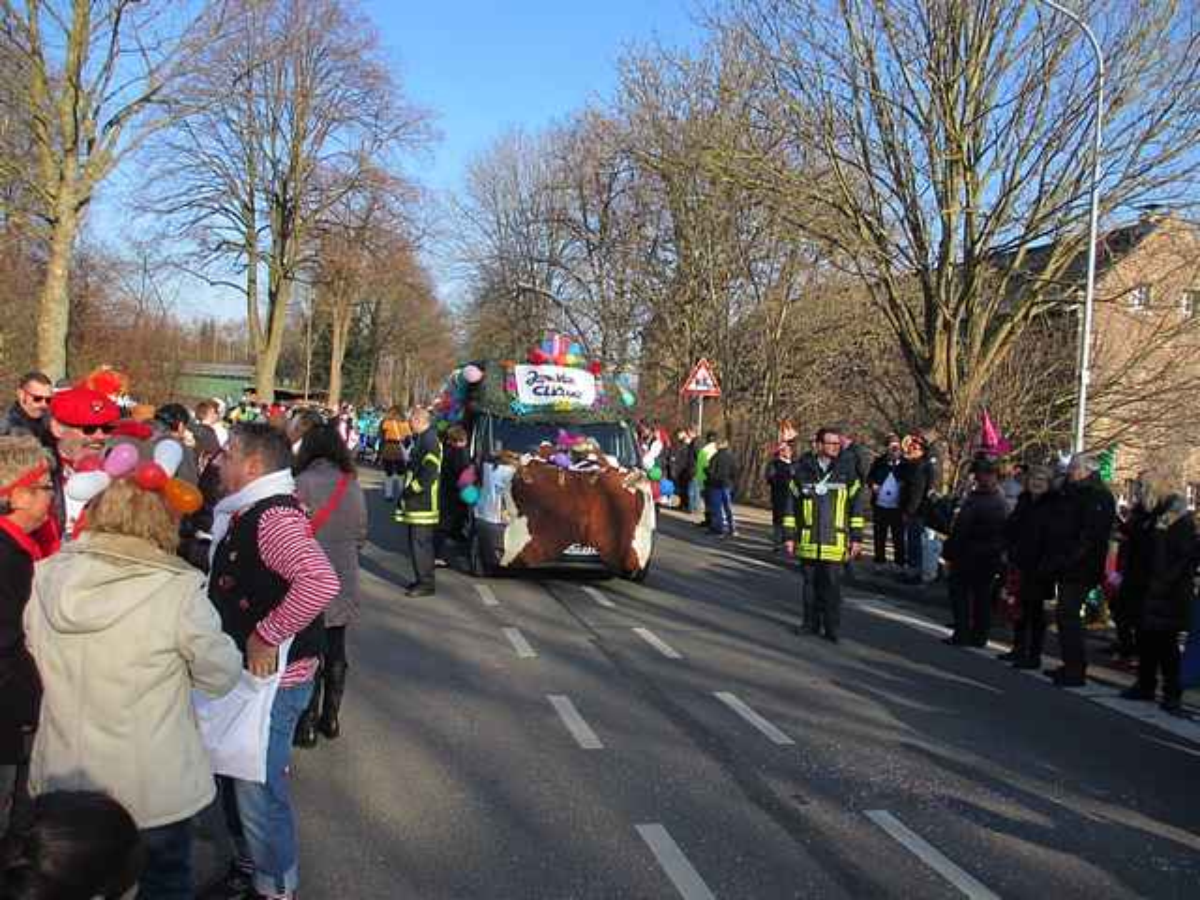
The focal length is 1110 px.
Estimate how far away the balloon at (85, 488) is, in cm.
385.2
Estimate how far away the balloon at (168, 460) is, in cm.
725.2
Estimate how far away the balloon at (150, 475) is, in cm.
341.4
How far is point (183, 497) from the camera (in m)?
3.54
